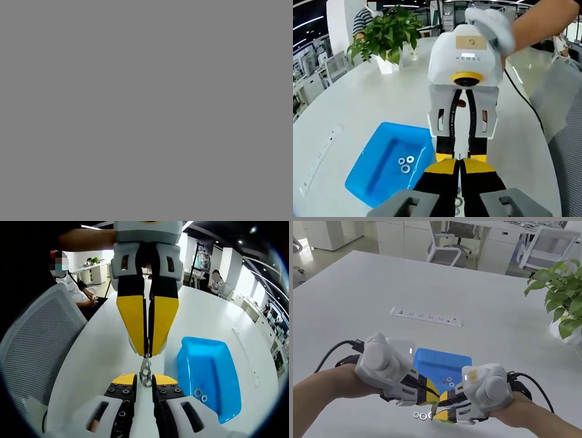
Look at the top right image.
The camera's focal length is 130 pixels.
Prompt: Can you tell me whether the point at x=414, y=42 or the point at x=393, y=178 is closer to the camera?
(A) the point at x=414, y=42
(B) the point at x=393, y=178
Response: B

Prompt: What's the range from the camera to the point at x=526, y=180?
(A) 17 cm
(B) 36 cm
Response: A

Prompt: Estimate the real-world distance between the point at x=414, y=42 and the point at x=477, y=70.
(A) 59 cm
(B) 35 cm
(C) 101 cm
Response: A

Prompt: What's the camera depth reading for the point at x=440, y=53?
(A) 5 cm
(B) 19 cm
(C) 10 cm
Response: C

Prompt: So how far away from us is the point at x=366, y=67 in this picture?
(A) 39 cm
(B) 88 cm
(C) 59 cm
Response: B

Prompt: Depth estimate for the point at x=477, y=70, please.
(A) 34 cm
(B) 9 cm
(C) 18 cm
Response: B

